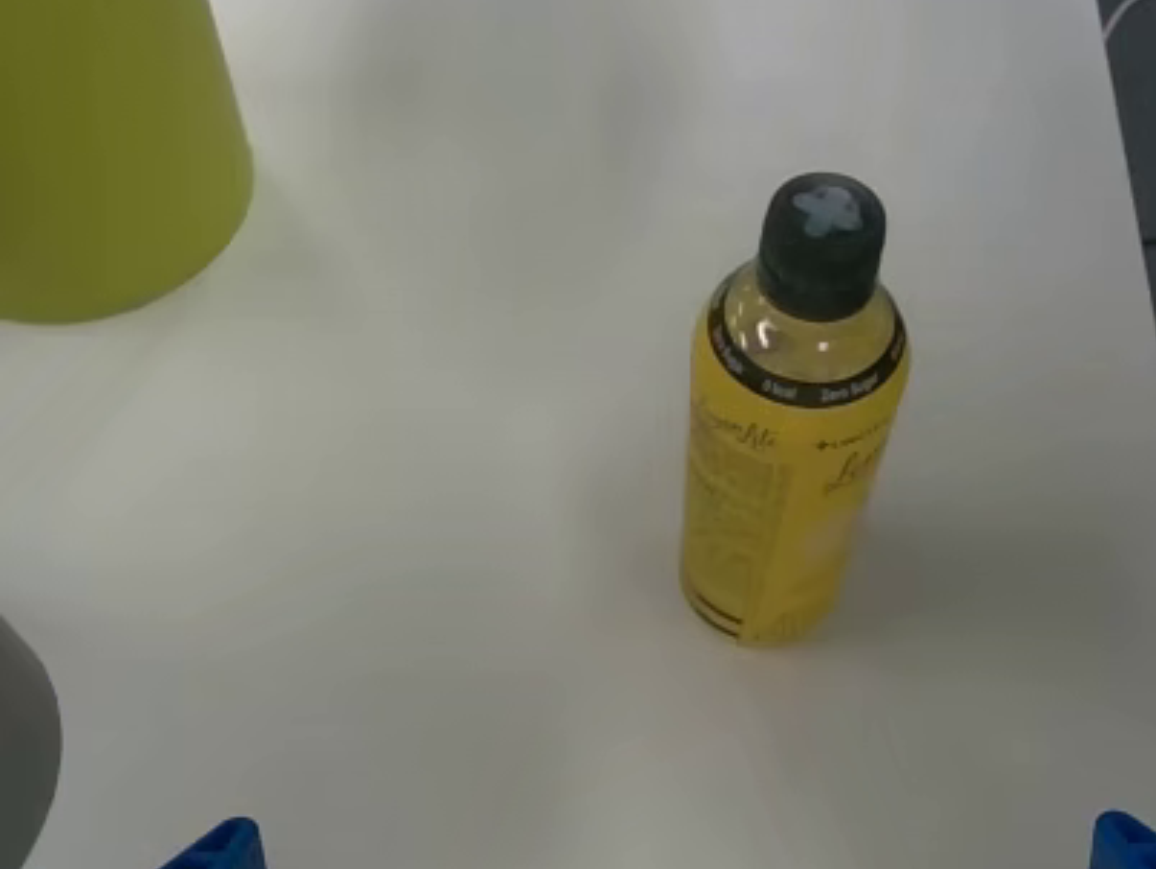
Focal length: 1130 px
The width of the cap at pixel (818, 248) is 2.8 centimeters.
